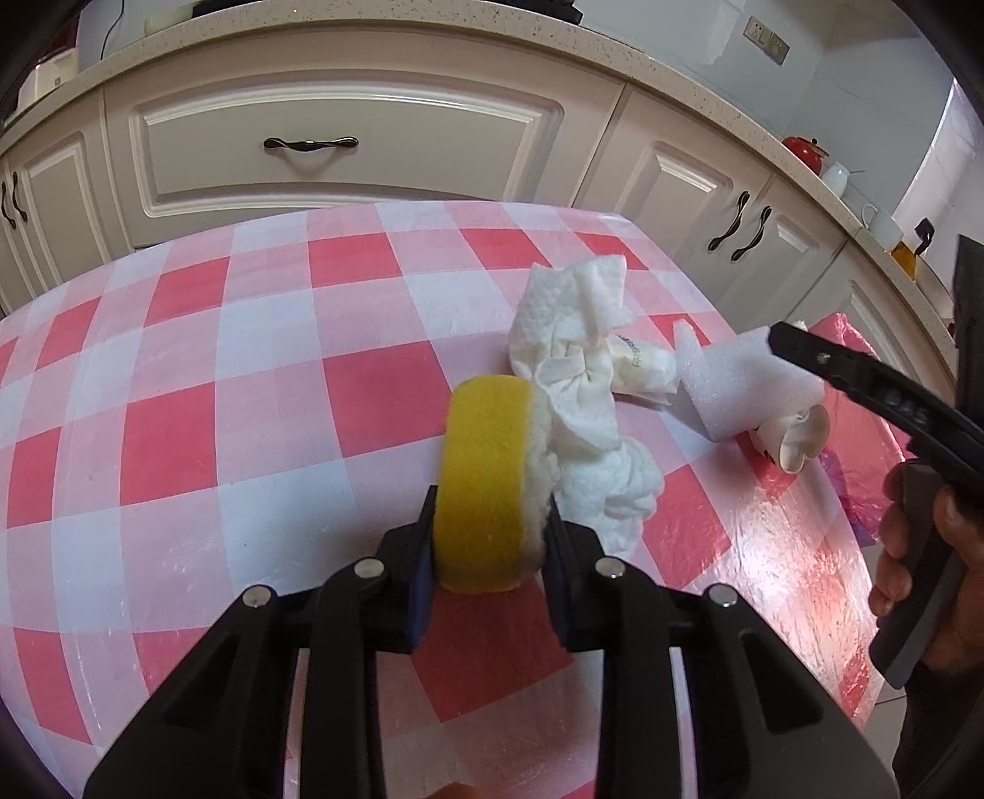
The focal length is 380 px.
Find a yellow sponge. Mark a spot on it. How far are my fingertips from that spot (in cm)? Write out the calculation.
Where the fingertips would meet: pixel (489, 503), depth ≈ 13.1 cm
Yellow sponge: pixel (497, 481), depth ≈ 10.0 cm
Forward = object depth - fingertip depth = 10.0 - 13.1 = -3.1 cm
Right of the fingertips ≈ 0.2 cm
Down from the fingertips ≈ -1.4 cm
Total distance = √(forward² + right² + down²) = √((-3.1)² + 0.2² + (-1.4)²) = 3.4 cm
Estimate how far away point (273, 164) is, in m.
0.368
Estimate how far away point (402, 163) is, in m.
0.407
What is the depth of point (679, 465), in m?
0.192
